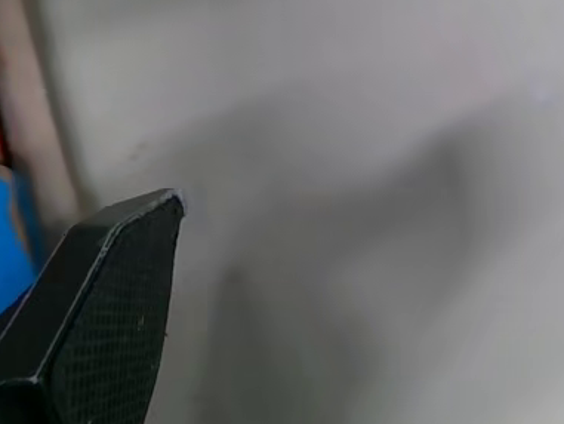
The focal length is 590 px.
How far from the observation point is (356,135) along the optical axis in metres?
0.131

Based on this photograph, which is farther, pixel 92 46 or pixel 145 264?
pixel 92 46

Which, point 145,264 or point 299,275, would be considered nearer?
point 145,264

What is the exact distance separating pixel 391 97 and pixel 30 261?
0.280ft

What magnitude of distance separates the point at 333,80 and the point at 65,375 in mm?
91

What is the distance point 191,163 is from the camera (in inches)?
4.65

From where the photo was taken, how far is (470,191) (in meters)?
0.136

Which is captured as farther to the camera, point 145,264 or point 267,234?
point 267,234

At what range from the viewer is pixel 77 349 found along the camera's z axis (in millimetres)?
64

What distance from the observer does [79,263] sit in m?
0.070

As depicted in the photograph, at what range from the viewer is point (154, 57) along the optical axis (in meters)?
0.119

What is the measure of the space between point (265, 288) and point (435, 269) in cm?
3.9

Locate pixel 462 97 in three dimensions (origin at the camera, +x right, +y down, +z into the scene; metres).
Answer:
(0.044, -0.028, 0.141)

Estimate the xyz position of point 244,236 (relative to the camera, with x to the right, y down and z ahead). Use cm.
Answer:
(-0.7, 0.5, 12.0)

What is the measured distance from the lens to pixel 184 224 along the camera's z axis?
0.116 m

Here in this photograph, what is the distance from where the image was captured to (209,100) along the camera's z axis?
4.79 inches

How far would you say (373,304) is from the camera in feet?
0.409

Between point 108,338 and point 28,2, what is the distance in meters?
0.073

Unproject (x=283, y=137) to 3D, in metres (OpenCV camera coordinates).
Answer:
(0.000, -0.016, 0.126)

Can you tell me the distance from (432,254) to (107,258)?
81 mm

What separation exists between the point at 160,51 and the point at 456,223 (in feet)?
0.248
